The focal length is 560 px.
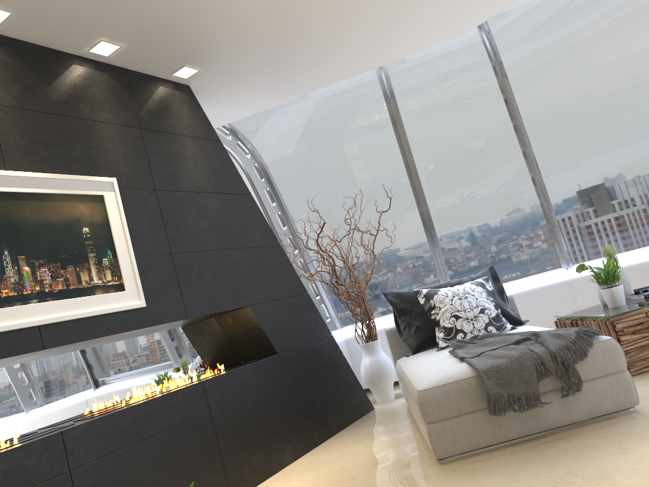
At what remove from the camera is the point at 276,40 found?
3989 mm

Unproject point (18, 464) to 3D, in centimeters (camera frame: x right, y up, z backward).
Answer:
(-137, -99, -252)

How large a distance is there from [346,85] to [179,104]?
2203mm

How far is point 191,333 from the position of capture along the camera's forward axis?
4083 mm

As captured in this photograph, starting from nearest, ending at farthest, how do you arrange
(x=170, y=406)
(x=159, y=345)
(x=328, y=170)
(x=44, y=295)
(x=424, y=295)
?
(x=44, y=295)
(x=170, y=406)
(x=159, y=345)
(x=424, y=295)
(x=328, y=170)

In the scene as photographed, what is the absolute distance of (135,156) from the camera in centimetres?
363

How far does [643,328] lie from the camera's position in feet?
12.5

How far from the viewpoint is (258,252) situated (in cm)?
440

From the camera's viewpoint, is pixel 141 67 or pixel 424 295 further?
pixel 424 295

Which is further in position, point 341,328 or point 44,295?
point 341,328

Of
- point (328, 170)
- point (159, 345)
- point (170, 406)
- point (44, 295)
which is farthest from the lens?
point (328, 170)

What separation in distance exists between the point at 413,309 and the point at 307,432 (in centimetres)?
132

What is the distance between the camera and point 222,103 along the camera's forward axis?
4.80m

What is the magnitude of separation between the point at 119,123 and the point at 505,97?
396 cm

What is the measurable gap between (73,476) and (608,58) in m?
5.36

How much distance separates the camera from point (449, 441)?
306 cm

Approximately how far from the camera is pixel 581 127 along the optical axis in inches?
218

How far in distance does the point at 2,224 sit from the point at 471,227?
4706 millimetres

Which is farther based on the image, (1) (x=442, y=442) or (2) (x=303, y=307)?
(2) (x=303, y=307)

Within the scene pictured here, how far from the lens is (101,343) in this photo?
136 inches

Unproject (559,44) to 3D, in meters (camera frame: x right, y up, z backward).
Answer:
(2.24, 1.90, -5.36)

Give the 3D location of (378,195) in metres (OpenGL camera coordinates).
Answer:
(0.60, 0.53, -6.27)

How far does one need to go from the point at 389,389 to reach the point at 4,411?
336cm
